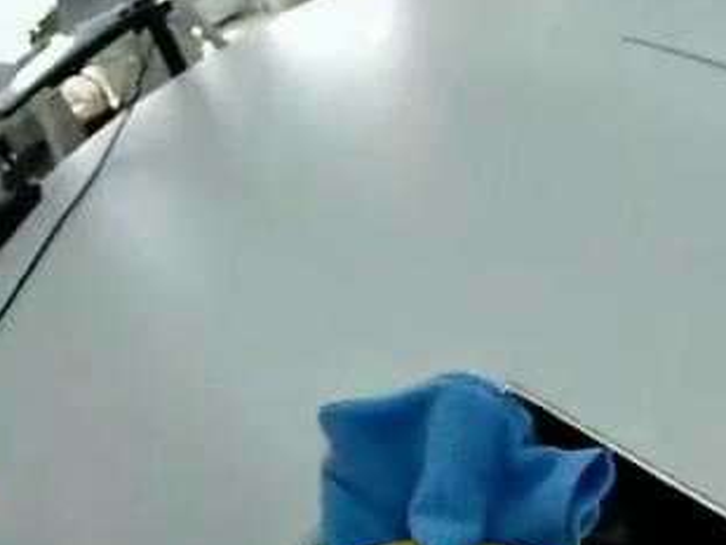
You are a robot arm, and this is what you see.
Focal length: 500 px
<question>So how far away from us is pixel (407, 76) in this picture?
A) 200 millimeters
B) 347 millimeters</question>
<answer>B</answer>
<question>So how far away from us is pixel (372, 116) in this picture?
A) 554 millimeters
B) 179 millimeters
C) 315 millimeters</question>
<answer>C</answer>
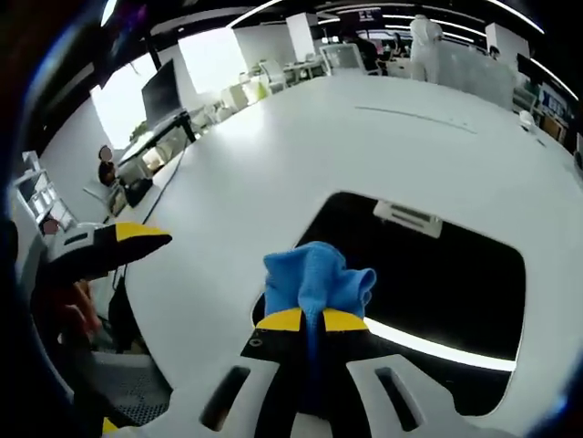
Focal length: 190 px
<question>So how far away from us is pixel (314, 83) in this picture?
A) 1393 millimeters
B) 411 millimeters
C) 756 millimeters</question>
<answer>C</answer>
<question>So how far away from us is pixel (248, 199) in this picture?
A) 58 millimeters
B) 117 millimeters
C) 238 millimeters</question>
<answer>C</answer>
